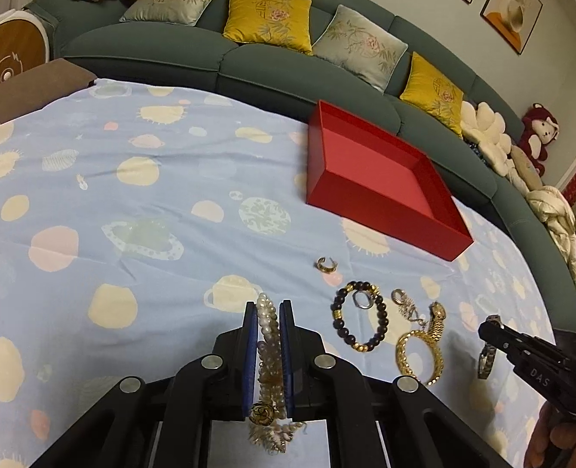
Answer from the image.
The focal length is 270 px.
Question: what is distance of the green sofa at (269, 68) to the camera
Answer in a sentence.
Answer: The depth is 0.804 m.

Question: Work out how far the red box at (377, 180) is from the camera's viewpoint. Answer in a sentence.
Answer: It's 0.406 m away.

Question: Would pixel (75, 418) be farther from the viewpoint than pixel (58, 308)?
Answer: No

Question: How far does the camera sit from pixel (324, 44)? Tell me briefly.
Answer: Maybe 1.069 m.

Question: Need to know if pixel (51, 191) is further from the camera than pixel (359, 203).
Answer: No

